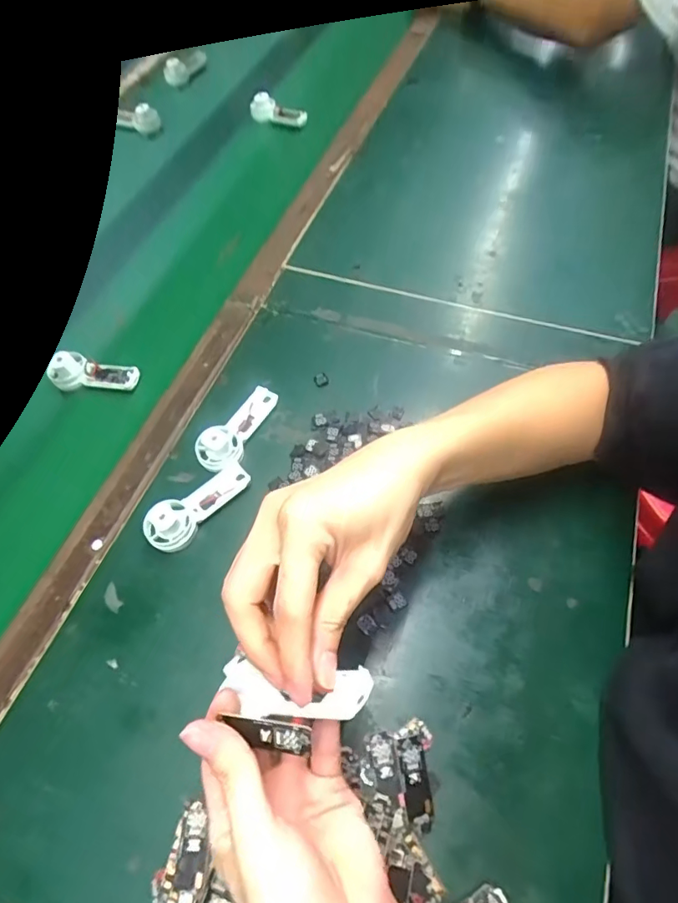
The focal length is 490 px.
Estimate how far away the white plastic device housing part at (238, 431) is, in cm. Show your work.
Opposite edges: (198, 462), (278, 396)
Actual size ≈ 9.4 cm
Size in pixels = √((278 − 198)² + (462 − 396)²) = 104 px
Depth = focal length × actual size ÷ size in pixels = 490 × 9.4 ÷ 104 = 44.3 cm
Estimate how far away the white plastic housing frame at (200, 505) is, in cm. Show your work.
Opposite edges: (150, 545), (237, 461)
Actual size ≈ 10.0 cm
Size in pixels = √((237 − 150)² + (545 − 461)²) = 121 px
Depth = focal length × actual size ÷ size in pixels = 490 × 10.0 ÷ 121 = 40.5 cm
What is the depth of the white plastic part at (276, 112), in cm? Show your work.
Opposite edges: (250, 102), (303, 127)
Actual size ≈ 8.5 cm
Size in pixels = √((303 − 250)² + (127 − 102)²) = 59 px
Depth = focal length × actual size ÷ size in pixels = 490 × 8.5 ÷ 59 = 70.6 cm
